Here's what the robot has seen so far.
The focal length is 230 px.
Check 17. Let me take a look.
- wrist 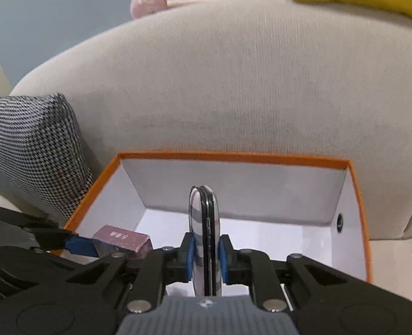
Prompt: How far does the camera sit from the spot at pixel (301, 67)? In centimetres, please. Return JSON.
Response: {"answer_cm": 24.2}

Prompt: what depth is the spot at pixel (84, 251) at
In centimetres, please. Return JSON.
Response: {"answer_cm": 20.0}

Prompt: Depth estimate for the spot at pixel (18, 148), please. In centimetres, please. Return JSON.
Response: {"answer_cm": 28.9}

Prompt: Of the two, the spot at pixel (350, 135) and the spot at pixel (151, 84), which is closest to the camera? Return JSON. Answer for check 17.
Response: {"answer": "spot at pixel (350, 135)"}

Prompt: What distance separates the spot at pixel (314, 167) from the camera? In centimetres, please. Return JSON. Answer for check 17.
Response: {"answer_cm": 25.7}

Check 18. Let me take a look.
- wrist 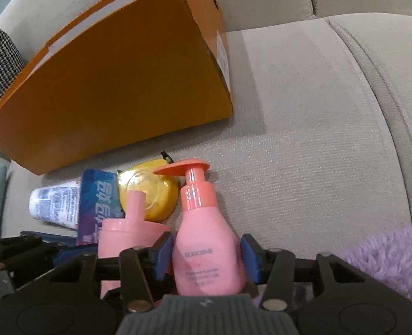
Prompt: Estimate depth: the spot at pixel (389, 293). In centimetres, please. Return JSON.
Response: {"answer_cm": 4.9}

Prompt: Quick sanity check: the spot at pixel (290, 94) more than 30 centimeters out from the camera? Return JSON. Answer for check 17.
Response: {"answer": false}

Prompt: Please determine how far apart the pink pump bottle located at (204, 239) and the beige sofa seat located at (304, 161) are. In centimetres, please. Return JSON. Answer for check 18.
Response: {"answer_cm": 7.8}

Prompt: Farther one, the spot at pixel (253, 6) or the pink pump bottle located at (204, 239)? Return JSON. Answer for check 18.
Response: {"answer": "spot at pixel (253, 6)"}

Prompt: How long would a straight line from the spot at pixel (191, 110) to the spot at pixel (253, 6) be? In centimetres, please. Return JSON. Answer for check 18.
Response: {"answer_cm": 21.3}

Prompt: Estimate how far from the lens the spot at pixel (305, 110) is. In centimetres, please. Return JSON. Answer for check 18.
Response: {"answer_cm": 15.2}

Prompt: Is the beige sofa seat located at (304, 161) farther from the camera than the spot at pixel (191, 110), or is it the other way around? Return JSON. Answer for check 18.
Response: {"answer": "spot at pixel (191, 110)"}

